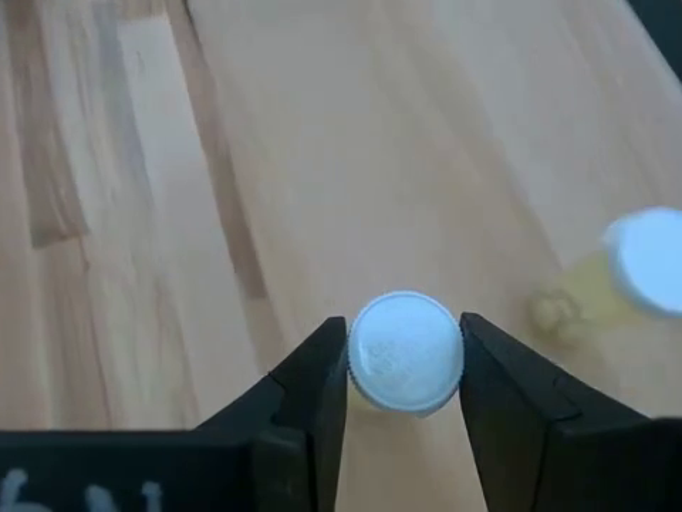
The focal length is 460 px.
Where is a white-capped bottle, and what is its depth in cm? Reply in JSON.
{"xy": [405, 352], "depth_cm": 9.9}
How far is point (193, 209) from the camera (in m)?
0.34
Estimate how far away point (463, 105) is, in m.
0.19
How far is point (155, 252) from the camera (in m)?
0.32
